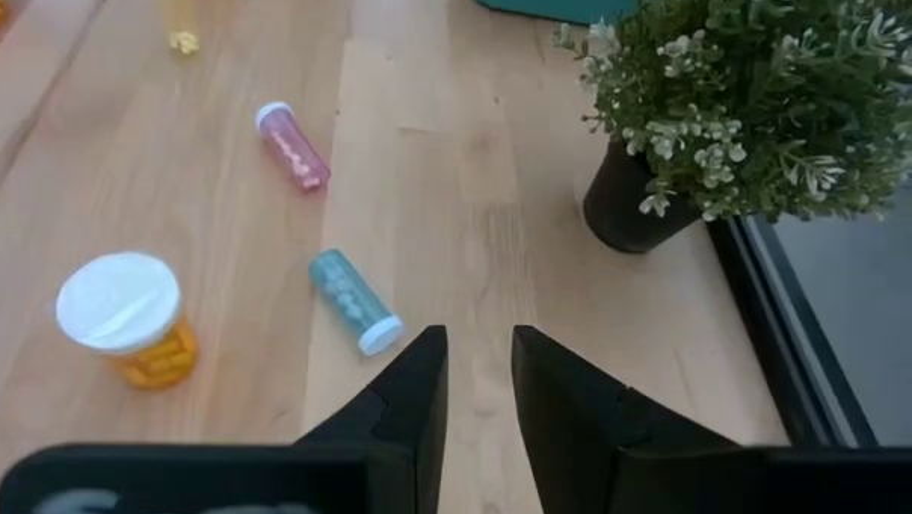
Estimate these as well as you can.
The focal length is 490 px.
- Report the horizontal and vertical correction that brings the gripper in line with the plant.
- Right by 13.6 centimetres, then up by 5.6 centimetres
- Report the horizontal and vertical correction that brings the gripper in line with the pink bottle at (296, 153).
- Left by 10.2 centimetres, then up by 0.7 centimetres
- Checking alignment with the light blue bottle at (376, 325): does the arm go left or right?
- Left
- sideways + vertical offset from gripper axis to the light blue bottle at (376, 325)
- Left by 4.0 centimetres, then down by 6.9 centimetres
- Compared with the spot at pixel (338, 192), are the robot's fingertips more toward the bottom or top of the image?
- Bottom
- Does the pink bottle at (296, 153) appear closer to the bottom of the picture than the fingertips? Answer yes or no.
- No
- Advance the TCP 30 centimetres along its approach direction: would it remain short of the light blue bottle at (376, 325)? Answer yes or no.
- No
